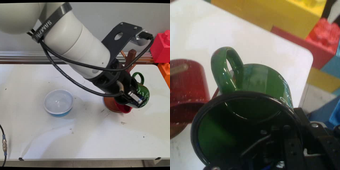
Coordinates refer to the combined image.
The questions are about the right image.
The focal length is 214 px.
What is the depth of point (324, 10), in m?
1.08
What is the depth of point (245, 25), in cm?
58.6
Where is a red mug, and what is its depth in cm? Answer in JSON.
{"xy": [184, 92], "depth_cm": 33.1}
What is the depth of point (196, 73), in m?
0.37
